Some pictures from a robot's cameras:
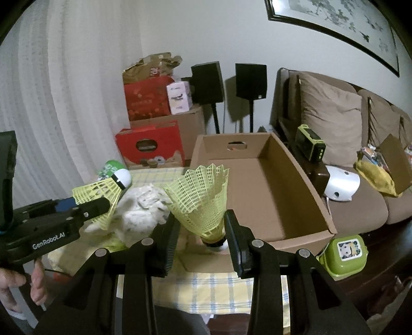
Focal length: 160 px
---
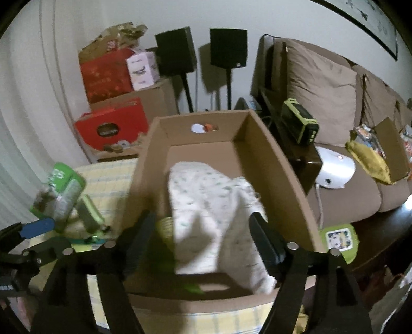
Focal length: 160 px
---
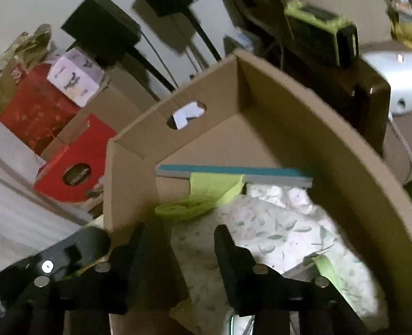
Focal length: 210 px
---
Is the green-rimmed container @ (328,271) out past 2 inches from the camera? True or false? True.
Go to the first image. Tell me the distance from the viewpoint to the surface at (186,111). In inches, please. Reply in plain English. Roughly 29.7 inches.
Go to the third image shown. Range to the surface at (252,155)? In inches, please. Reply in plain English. That's 10.3 inches.
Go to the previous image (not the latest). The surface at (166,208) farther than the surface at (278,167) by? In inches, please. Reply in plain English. Around 2.0 inches, I think.
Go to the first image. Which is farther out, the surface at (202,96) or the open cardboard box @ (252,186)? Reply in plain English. Probably the surface at (202,96).
